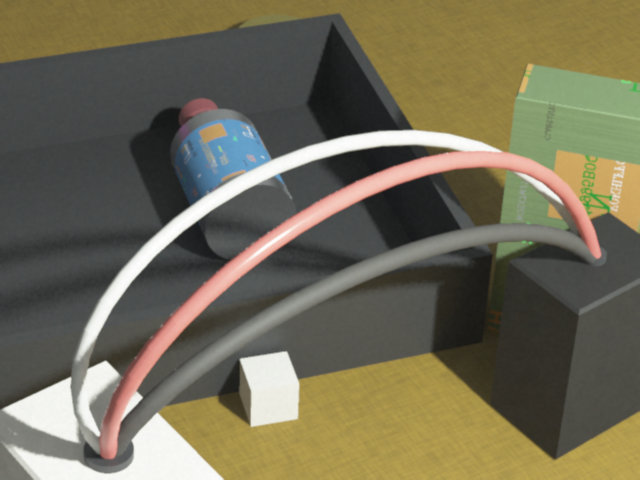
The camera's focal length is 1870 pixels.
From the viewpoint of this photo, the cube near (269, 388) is 1.15 m away.
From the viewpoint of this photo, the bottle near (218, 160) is 1.27 m away.
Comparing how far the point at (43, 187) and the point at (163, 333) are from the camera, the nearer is the point at (163, 333).
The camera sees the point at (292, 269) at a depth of 1.28 m.
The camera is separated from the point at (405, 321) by 1.20 m.
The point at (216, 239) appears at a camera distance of 1.27 m.
